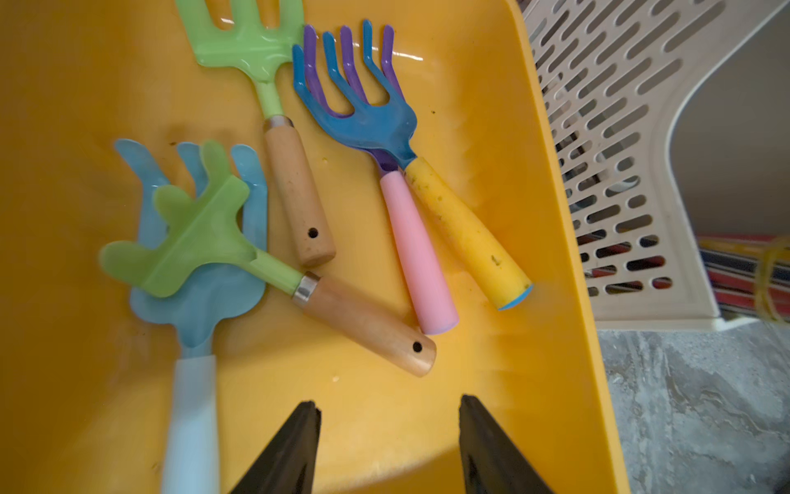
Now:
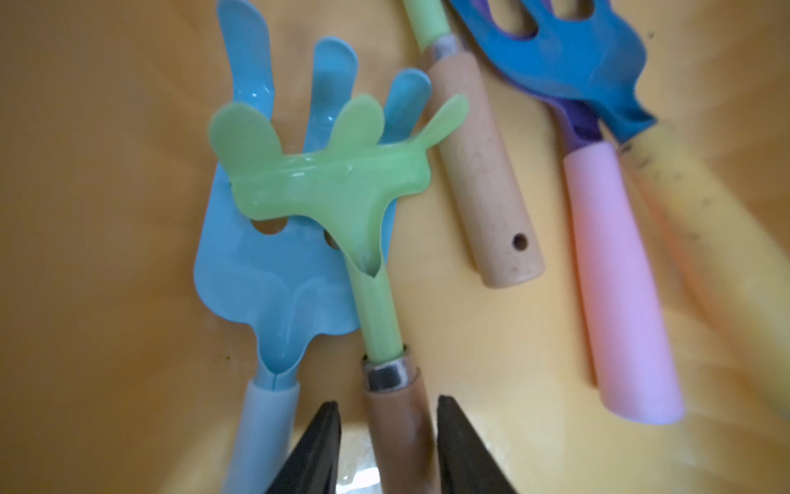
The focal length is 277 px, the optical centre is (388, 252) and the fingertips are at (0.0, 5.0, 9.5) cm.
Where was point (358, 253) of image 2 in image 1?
[239, 255]
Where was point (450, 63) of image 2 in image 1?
[275, 131]
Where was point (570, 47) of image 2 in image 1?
[376, 120]
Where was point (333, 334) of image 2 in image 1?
[234, 316]
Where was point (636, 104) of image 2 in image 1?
[409, 150]
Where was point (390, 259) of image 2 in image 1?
[268, 244]
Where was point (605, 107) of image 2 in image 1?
[392, 152]
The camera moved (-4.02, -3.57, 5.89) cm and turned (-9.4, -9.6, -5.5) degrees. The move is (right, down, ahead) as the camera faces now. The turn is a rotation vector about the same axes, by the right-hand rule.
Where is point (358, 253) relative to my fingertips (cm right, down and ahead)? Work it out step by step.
In image 1: (239, 255)
Lens distortion: small
With the camera's turn undone = (239, 255) rotated by (9.4, 9.6, 5.5) degrees = (295, 199)
Parallax in x = 295 - 358 = -63 px
Pixels from centre = 295 - 388 = -93 px
Depth = (focal length * move right - pixels from centre * move ahead) / parallax = (277 * (-4.02) - (-93) * 5.89) / (-63) = (-1113.54 - (-547.77)) / (-63) = -565.77 / (-63) = 9.0 cm
Right of the camera = (x - centre x) * depth / focal length = (358 - 388) * 9.0 / 277 = -1.0 cm
Down from the camera = (y - centre y) * depth / focal length = (253 - 252) * 9.0 / 277 = 0.0 cm
Offset = (right, down, depth) - fingertips = (-1.0, 0.0, 9.0) - (0.0, 5.0, 9.5) = (-1.0, -5.0, -0.5) cm
Would the fingertips close on that exact spot? no
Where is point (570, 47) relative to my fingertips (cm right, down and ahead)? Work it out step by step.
In image 1: (376, 120)
Lens distortion: small
With the camera's turn undone = (376, 120) rotated by (9.4, 9.6, 5.5) degrees = (440, 59)
Parallax in x = 440 - 570 = -130 px
Pixels from centre = 440 - 388 = 52 px
Depth = (focal length * move right - pixels from centre * move ahead) / parallax = (277 * (-4.02) - 52 * 5.89) / (-130) = (-1113.54 - 306.28) / (-130) = -1419.82 / (-130) = 10.9 cm
Right of the camera ~ 7.2 cm
Down from the camera ~ -7.6 cm
Offset = (right, down, depth) - fingertips = (7.2, -7.6, 10.9) - (0.0, 5.0, 9.5) = (7.2, -12.6, 1.4) cm
Would the fingertips close on that exact spot? no
